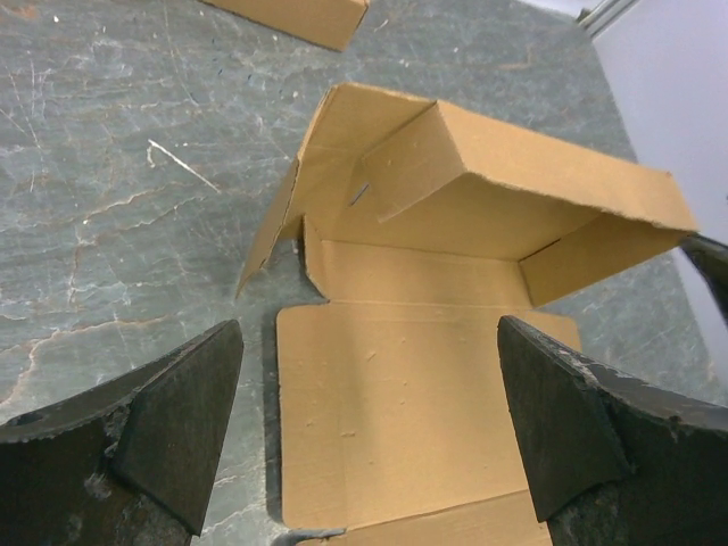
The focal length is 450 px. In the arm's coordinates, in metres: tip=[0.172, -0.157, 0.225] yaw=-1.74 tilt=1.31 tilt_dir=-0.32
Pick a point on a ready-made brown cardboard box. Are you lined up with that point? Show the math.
Ready-made brown cardboard box: at (446, 218)
Going straight down, the gripper lands at: (224, 398)
Offset right in the picture: about 0.165 m
Offset up in the picture: about 0.159 m
Picture right, in the arm's axes = (cos(yaw), sin(yaw)) = (cos(-1.74), sin(-1.74)) = (-0.168, -0.986)
Picture up, in the arm's axes = (-sin(yaw), cos(yaw)) = (0.986, -0.168)
Move = offset right * picture right + offset up * picture up = 0.165 * (-0.168, -0.986) + 0.159 * (0.986, -0.168) = (0.129, -0.189) m
Goal = tip + move = (0.172, -0.157) + (0.129, -0.189) = (0.301, -0.346) m
Length of the move = sqrt(0.129^2 + (-0.189)^2) = 0.229 m
Lined up (within 0.02 m)? 0.229 >= 0.02, so no
